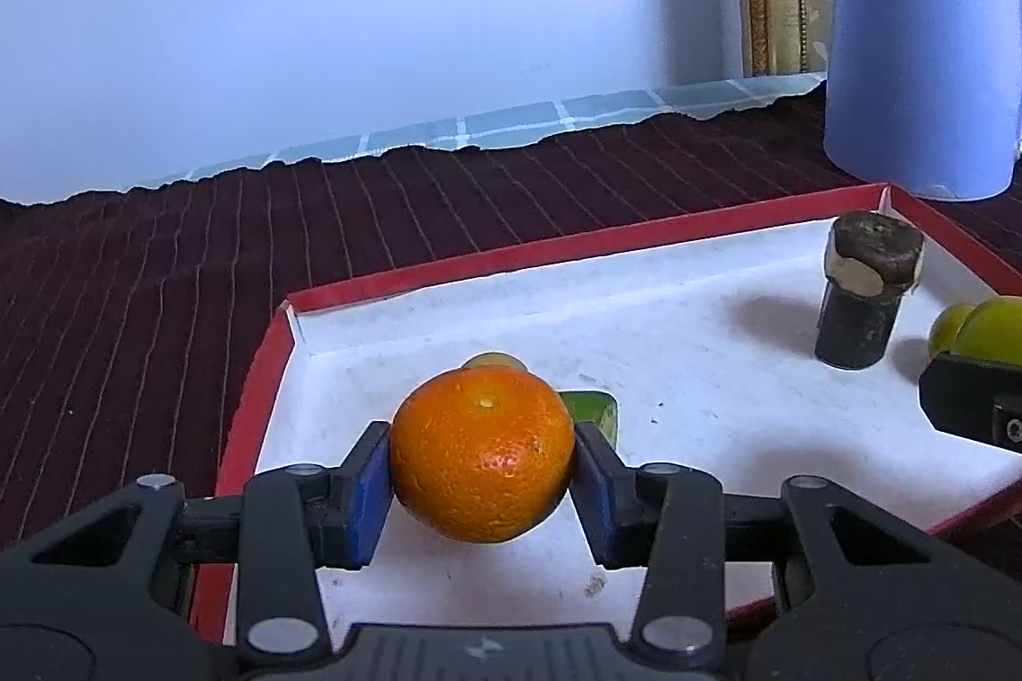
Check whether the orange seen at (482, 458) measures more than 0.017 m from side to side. yes
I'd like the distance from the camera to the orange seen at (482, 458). approx. 5.0 in
